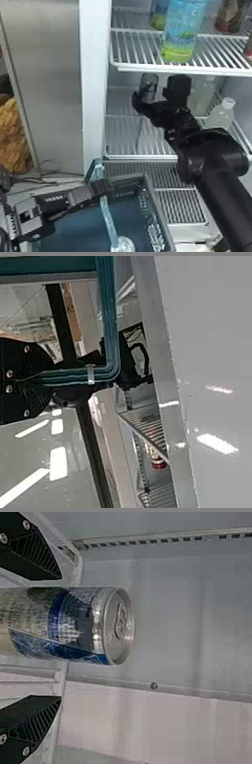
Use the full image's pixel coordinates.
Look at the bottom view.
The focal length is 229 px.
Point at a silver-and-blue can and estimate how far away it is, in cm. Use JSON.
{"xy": [36, 623], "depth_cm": 14.2}
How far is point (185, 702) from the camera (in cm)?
26.8
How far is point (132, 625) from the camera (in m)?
0.17
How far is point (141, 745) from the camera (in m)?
0.27
